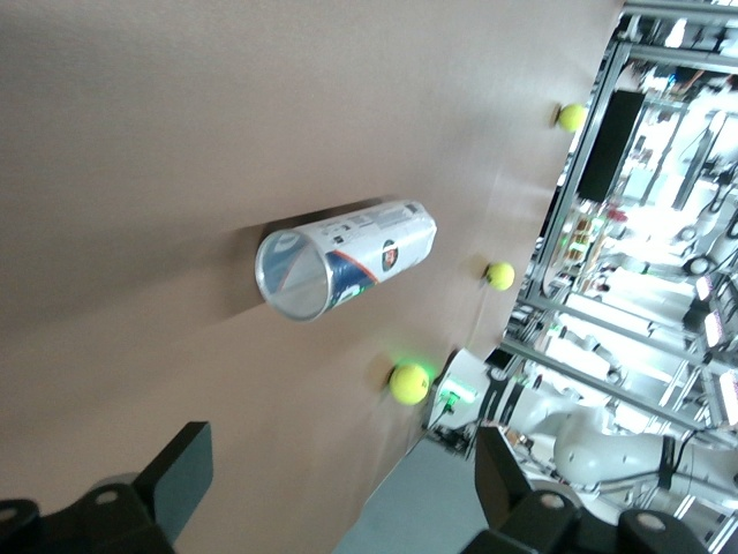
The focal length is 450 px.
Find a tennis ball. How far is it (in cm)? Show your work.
Location: (501, 274)
Edges: (484, 276), (513, 276)
Size in pixels = 513 - 484 = 29 px
Physical size ~ 6.8 cm
Distance from the camera = focal length * physical size / size in pixels = 450 * 6.8 / 29 = 105.5 cm
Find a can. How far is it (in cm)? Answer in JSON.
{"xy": [314, 266], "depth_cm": 34.9}
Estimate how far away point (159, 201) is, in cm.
27.2
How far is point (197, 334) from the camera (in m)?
0.341
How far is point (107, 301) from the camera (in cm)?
26.7
